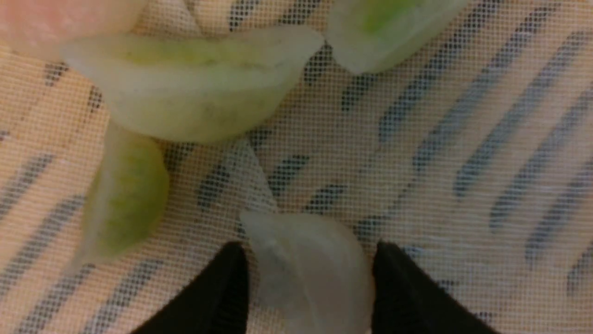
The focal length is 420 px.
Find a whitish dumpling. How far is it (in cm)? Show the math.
Location: (308, 278)
Endpoints: (259, 272), (371, 272)
Span in the image = 371 - 259 = 112 px
Real span ≈ 3.0 cm
Depth = focal length * real span / span in the image = 420 * 3.0 / 112 = 11.2 cm
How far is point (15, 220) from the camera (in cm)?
11.1
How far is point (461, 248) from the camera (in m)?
0.116
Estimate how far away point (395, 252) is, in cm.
10.8
